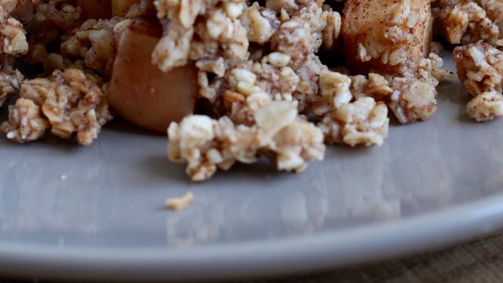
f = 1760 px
Depth estimate for the caramelized apple piece near [149, 82], please.
(A) 7.8 in
(B) 11.7 in
-> (B) 11.7 in
Depth estimate for point [138, 201], please.
(A) 5.4 in
(B) 11.1 in
-> (B) 11.1 in
Depth estimate for point [265, 201], please.
(A) 3.7 in
(B) 7.7 in
(C) 11.0 in
(D) 5.3 in
-> (C) 11.0 in
Depth estimate for point [112, 129], please.
(A) 11.8 in
(B) 23.1 in
(C) 6.1 in
-> (A) 11.8 in
Depth estimate for point [276, 18], please.
(A) 12.1 in
(B) 6.9 in
-> (A) 12.1 in
What distance separates the caramelized apple piece near [149, 82] from point [265, 201]?
(A) 12.5 in
(B) 5.7 in
(C) 1.2 in
(D) 2.6 in
-> (C) 1.2 in
From point [276, 18], how far is point [112, 129]?
(A) 4.5 in
(B) 1.4 in
(C) 3.0 in
(D) 2.0 in
-> (B) 1.4 in
